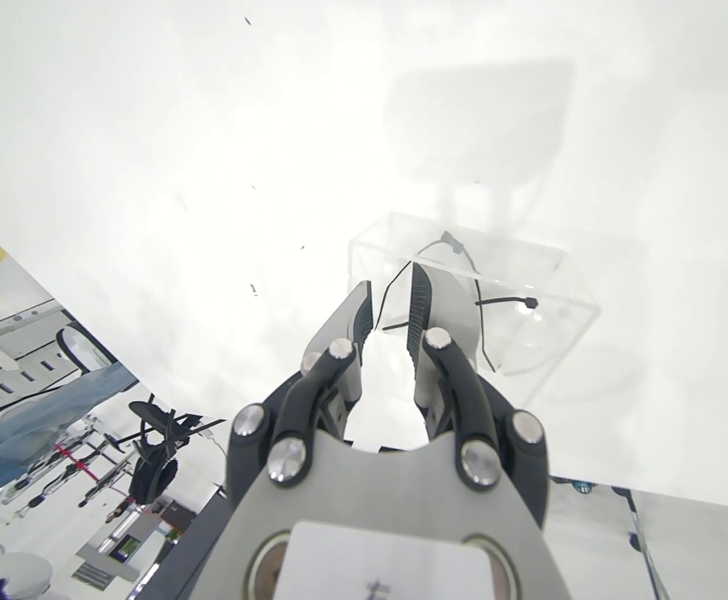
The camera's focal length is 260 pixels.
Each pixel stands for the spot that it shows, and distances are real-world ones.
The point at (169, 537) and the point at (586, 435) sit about 636.6 centimetres from each other.
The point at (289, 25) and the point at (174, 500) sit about 653.8 centimetres from each other.
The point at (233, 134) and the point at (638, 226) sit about 20.5 centimetres from each other.
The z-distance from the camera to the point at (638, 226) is 10.1 centimetres.
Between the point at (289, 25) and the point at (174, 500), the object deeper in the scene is the point at (174, 500).
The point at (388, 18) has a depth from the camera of 9.7 centimetres.
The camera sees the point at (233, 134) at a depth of 14.7 centimetres.
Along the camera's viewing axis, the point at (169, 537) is 387.3 centimetres out.
